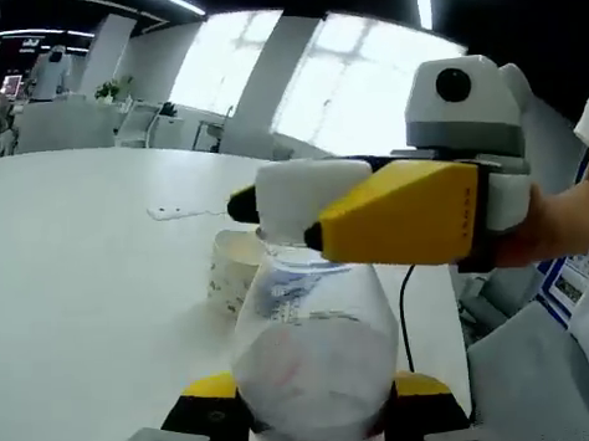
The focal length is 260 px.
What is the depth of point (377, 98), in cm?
232.2
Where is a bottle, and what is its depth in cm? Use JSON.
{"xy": [316, 329], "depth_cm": 7.0}
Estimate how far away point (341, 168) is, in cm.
6.1
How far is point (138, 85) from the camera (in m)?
3.527
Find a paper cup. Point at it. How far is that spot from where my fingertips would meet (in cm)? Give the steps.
Where the fingertips would meet: pixel (311, 358), depth ≈ 12.4 cm
Paper cup: pixel (232, 260), depth ≈ 23.3 cm
Forward = object depth - fingertip depth = 23.3 - 12.4 = 10.9 cm
Right of the fingertips ≈ -7.5 cm
Down from the fingertips ≈ -4.8 cm
Distance = √(forward² + right² + down²) = √(10.9² + (-7.5)² + (-4.8)²) = 14.1 cm
